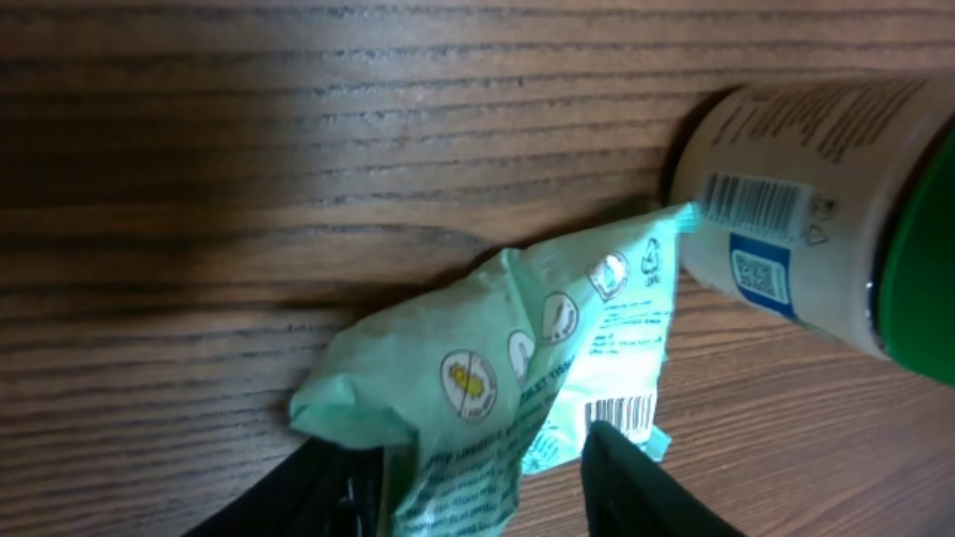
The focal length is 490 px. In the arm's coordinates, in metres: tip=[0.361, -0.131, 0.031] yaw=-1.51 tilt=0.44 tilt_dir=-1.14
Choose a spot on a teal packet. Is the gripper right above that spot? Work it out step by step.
Teal packet: at (436, 381)
Going straight down, the gripper lands at: (474, 441)
Error right in the picture ≈ -0.006 m
Error up in the picture ≈ 0.011 m
Picture right, in the arm's axes = (cos(yaw), sin(yaw)) = (cos(-1.51), sin(-1.51)) = (0.061, -0.998)
Picture up, in the arm's axes = (-sin(yaw), cos(yaw)) = (0.998, 0.061)
Move = error right * picture right + error up * picture up = -0.006 * (0.061, -0.998) + 0.011 * (0.998, 0.061) = (0.011, 0.007) m
Target = tip + move = (0.361, -0.131) + (0.011, 0.007) = (0.372, -0.124) m
Distance to move = sqrt(0.011^2 + 0.007^2) = 0.013 m
Lined up (within 0.02 m)? 0.013 < 0.02, so yes
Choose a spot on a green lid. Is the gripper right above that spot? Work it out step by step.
Green lid: at (916, 290)
Going straight down, the gripper lands at: (474, 441)
Error right in the picture ≈ 0.076 m
Error up in the picture ≈ 0.031 m
Picture right, in the arm's axes = (cos(yaw), sin(yaw)) = (cos(-1.51), sin(-1.51)) = (0.061, -0.998)
Picture up, in the arm's axes = (-sin(yaw), cos(yaw)) = (0.998, 0.061)
Move = error right * picture right + error up * picture up = 0.076 * (0.061, -0.998) + 0.031 * (0.998, 0.061) = (0.036, -0.074) m
Target = tip + move = (0.361, -0.131) + (0.036, -0.074) = (0.397, -0.205) m
Distance to move = sqrt(0.036^2 + (-0.074)^2) = 0.082 m
Lined up (within 0.02 m)? 0.082 >= 0.02, so no
